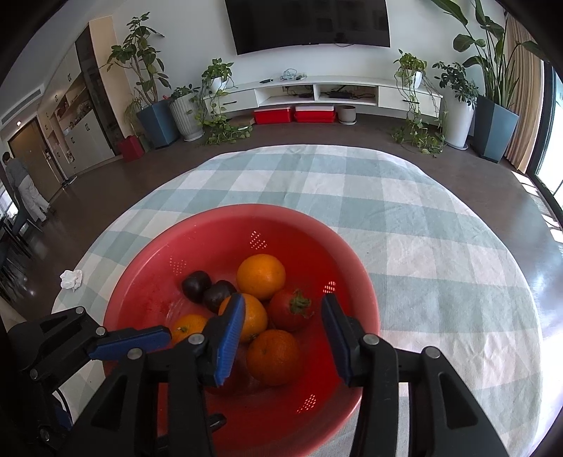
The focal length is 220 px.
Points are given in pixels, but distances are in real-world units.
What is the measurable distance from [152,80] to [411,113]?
8.168ft

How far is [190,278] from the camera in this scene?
0.17 metres

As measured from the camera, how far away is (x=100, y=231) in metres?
1.25

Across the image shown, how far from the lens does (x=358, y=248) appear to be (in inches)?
8.08

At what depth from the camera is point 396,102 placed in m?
1.20

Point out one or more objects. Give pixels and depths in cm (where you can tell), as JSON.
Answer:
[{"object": "checked tablecloth", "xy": [422, 246], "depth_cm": 19.2}, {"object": "red perforated bowl", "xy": [352, 253], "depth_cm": 13.5}, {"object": "crumpled white tissue", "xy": [71, 280]}]

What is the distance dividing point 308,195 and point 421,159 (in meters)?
1.37

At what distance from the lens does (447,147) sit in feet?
4.11

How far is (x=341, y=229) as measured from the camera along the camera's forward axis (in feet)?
0.74

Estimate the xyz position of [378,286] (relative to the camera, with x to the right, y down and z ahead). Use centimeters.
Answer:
(8.4, 3.7, 17.5)

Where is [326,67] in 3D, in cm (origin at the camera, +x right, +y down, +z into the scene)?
(38.8, -156.9, 141.0)

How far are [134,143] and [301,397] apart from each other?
285.3 centimetres

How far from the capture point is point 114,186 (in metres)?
1.72

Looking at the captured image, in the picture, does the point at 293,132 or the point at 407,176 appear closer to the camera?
the point at 407,176

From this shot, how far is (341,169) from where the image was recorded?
301 mm

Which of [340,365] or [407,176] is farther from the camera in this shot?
[407,176]

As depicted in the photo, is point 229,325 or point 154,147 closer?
point 229,325

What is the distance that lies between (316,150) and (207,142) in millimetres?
1810
